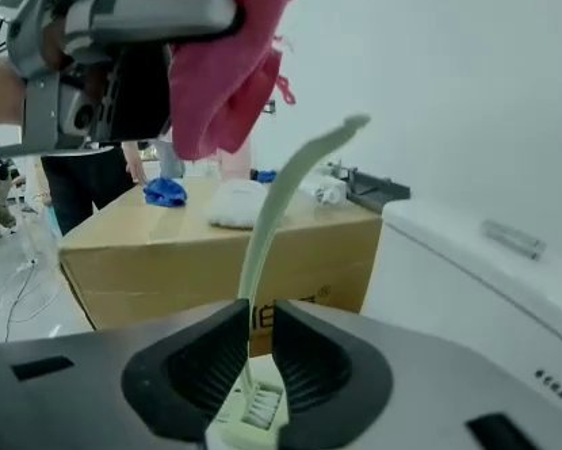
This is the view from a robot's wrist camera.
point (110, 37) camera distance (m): 0.06
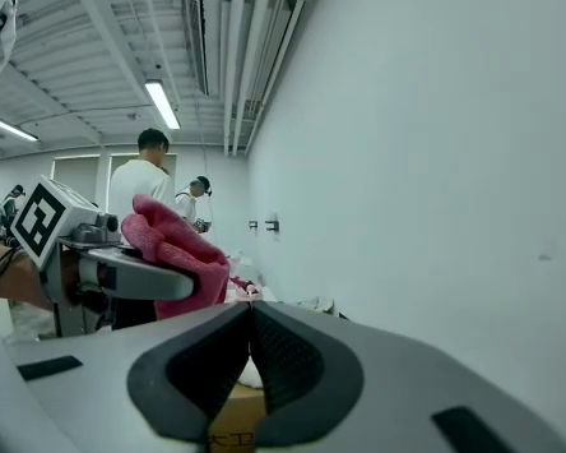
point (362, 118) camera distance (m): 0.71
